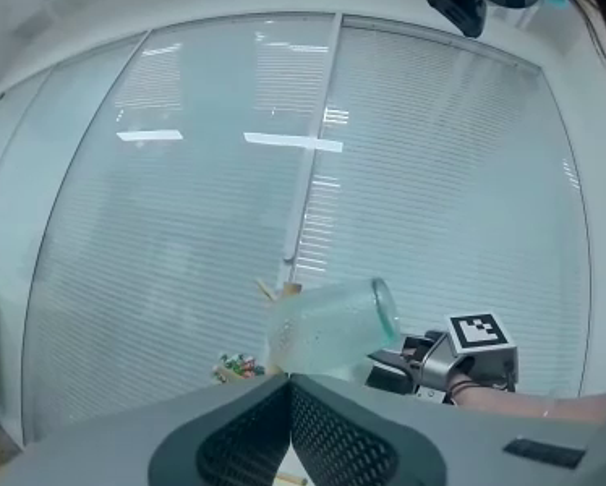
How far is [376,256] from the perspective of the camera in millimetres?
671

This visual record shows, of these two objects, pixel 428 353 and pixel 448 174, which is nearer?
pixel 428 353

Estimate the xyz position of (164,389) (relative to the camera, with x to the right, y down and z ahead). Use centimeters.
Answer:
(-41.3, 44.0, 60.6)

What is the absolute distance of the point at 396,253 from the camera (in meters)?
0.668

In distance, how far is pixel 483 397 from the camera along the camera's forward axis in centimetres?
17.5

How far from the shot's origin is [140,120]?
0.856 meters

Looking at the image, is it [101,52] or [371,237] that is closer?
[371,237]

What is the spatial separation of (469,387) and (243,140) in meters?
0.848

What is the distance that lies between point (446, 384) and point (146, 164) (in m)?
1.028

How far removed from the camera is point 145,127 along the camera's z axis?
842 mm

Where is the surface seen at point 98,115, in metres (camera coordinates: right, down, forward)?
(-0.991, -0.627, 0.901)

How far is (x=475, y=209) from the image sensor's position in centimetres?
68.0

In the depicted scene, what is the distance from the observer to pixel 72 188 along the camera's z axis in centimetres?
80.7

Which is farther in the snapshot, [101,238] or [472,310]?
[101,238]

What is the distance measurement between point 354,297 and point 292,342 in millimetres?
62

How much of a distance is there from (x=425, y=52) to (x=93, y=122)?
1569 millimetres

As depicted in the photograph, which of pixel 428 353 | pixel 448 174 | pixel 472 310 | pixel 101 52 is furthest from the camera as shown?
pixel 101 52

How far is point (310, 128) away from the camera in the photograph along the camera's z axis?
771 mm

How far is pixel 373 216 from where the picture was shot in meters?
0.698

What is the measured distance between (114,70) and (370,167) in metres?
1.469

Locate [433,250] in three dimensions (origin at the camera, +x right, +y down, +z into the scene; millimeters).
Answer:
(376, 20, 662)

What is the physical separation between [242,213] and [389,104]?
2.115 ft

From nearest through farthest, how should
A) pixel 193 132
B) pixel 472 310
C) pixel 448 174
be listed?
1. pixel 472 310
2. pixel 448 174
3. pixel 193 132
